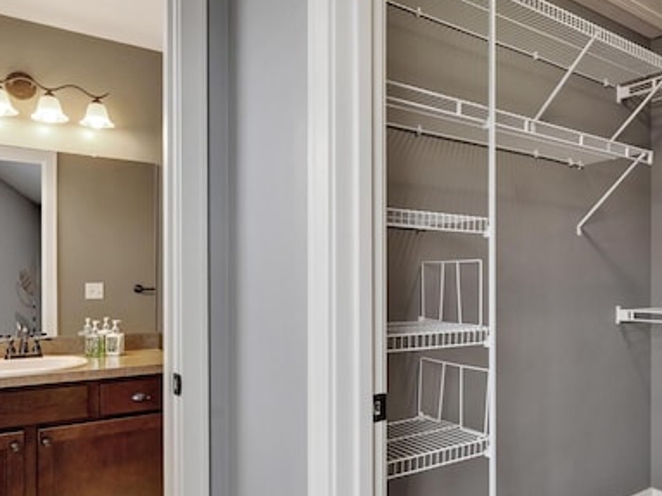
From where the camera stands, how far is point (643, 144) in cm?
291

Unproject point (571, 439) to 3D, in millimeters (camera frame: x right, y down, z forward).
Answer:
(1083, 864, 2439)

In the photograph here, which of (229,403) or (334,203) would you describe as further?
(229,403)

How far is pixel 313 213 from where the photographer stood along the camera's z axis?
3.98 ft

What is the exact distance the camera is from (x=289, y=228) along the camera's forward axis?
4.34ft

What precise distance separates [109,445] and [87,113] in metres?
1.76

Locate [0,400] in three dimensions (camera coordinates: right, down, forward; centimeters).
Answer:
(-135, 63, 230)

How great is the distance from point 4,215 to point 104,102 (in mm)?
798

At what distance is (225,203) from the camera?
1631 millimetres

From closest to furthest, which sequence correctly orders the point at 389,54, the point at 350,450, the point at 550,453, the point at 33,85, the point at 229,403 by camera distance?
1. the point at 350,450
2. the point at 229,403
3. the point at 389,54
4. the point at 550,453
5. the point at 33,85

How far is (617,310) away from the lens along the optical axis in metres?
2.70

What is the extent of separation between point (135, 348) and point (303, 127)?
2.34 meters

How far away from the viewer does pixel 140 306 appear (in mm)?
3216

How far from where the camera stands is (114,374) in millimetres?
2558

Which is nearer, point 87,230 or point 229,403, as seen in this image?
point 229,403

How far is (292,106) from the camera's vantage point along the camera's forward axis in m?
1.33

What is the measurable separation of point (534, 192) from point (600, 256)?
55cm

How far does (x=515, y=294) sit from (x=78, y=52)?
2568 mm

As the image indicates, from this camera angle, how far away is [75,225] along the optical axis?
3.10 m

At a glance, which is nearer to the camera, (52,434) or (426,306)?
(426,306)

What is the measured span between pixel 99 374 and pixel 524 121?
2.08 metres

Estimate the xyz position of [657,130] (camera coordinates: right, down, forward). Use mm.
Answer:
(1696, -605, 2911)

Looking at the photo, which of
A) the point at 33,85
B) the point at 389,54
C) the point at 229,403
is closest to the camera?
the point at 229,403
